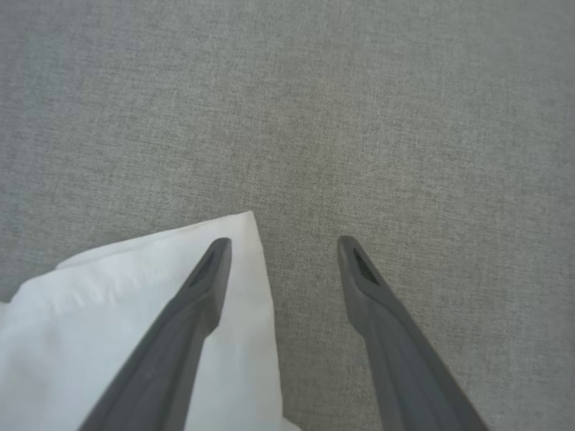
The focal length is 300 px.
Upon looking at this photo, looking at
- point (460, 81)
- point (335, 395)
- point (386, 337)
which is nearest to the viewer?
point (386, 337)

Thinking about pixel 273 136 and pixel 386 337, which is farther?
pixel 273 136

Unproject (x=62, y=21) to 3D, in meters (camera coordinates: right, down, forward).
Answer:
(-0.110, -0.095, 0.148)

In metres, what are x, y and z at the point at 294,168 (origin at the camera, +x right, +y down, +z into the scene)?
(0.003, -0.021, 0.130)

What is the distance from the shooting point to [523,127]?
13.5 centimetres

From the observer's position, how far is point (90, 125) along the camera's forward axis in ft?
0.441

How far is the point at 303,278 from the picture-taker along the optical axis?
122mm

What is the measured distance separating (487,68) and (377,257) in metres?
0.108

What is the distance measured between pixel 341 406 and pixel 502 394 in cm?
7.0

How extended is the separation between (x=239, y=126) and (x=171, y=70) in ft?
0.138

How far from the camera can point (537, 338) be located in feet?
0.386

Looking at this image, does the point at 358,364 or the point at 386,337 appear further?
the point at 358,364

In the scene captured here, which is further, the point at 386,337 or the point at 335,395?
the point at 335,395

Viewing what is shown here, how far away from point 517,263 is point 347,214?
78 mm

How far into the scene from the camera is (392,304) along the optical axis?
77 millimetres

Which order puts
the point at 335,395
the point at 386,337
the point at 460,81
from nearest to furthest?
the point at 386,337 → the point at 335,395 → the point at 460,81

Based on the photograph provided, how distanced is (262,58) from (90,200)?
10.0 cm

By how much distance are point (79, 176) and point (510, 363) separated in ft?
0.668

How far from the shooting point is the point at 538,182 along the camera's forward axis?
13.0 centimetres

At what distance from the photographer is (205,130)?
0.134 metres

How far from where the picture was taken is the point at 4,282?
121 millimetres

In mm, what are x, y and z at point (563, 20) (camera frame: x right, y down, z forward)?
(146, -104, 150)

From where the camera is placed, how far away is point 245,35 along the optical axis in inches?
5.69
